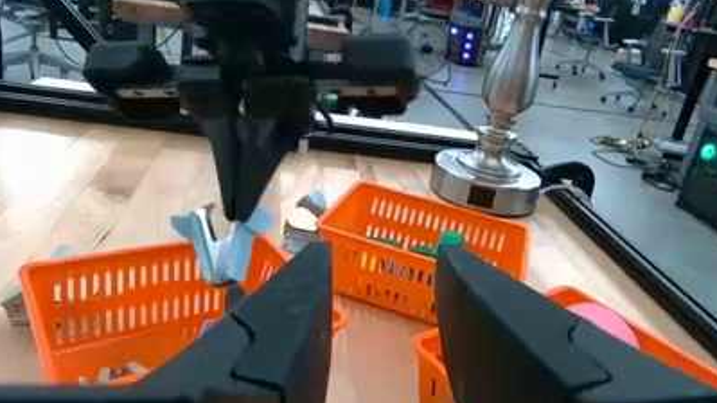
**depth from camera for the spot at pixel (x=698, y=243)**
Approx. 2.93 m.

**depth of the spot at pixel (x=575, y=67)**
Approx. 4.53 m.

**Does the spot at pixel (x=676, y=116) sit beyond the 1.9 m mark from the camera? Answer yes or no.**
Yes.

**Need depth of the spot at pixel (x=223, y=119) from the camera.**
Approx. 0.32 m.

